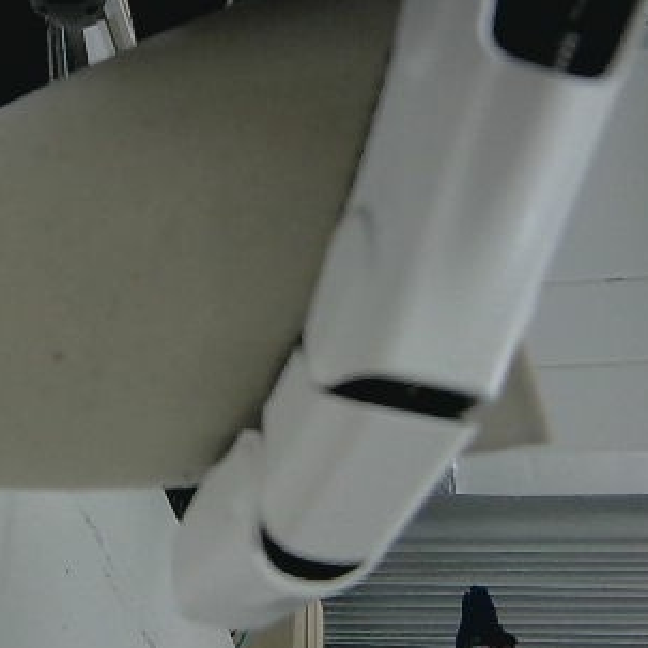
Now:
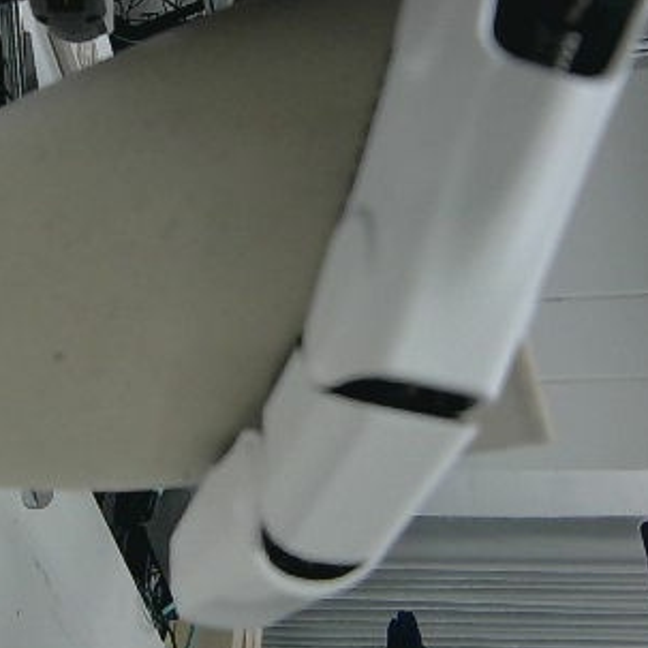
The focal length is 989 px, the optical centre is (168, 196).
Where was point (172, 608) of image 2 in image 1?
hidden
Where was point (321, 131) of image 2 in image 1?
moved
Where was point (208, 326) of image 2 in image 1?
moved
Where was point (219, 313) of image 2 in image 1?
moved
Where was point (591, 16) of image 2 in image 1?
on the gripper
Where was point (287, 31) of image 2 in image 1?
on the gripper
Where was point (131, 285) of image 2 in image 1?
moved
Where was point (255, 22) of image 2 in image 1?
on the gripper
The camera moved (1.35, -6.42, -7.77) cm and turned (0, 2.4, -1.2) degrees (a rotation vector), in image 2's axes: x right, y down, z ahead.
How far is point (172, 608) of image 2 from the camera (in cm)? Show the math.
In image 1: hidden, so can't triangulate
Estimated depth ≈ 126.0 cm
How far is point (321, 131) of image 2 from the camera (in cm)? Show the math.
In image 1: it moved, so can't triangulate
Estimated depth ≈ 10.6 cm
